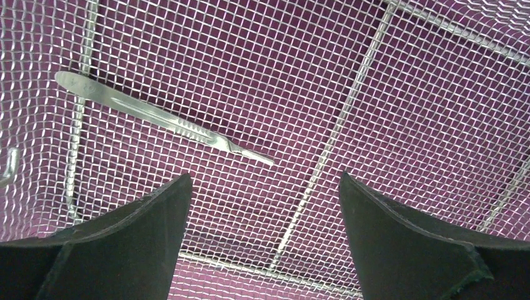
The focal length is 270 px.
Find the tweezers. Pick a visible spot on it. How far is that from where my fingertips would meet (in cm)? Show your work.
Where the fingertips would meet: at (264, 180), depth ~ 14.9 cm
Tweezers: at (78, 84), depth ~ 15.5 cm
Forward = object depth - fingertip depth = 15.5 - 14.9 = 0.6 cm
Right of the fingertips ~ -10.8 cm
Down from the fingertips ~ -5.5 cm
Straight-line distance = sqrt(forward**2 + right**2 + down**2) = sqrt(0.6**2 + (-10.8)**2 + (-5.5)**2) = 12.1 cm
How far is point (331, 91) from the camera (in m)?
0.170
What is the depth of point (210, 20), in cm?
15.0
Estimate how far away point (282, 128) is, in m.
0.176
